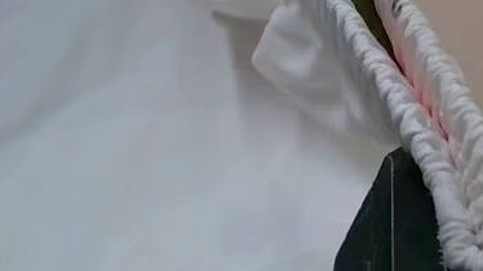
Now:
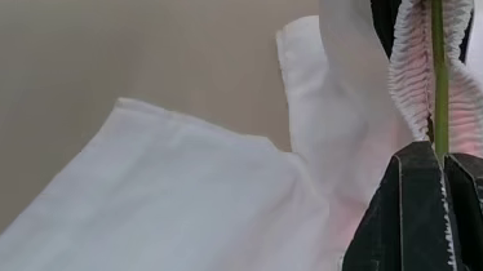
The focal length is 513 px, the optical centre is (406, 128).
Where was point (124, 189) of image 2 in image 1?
out of view
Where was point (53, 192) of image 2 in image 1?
out of view
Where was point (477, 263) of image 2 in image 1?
on the gripper
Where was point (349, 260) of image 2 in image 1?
on the gripper
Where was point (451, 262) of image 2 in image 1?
on the gripper
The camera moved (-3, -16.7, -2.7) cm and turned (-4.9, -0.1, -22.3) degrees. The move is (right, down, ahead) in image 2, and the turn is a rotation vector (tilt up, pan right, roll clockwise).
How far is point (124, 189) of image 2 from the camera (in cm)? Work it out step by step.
In image 1: out of view, so can't triangulate
Depth by eye ≈ 28.1 cm
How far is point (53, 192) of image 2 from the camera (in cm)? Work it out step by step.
In image 1: out of view, so can't triangulate
Depth by eye ≈ 27.2 cm
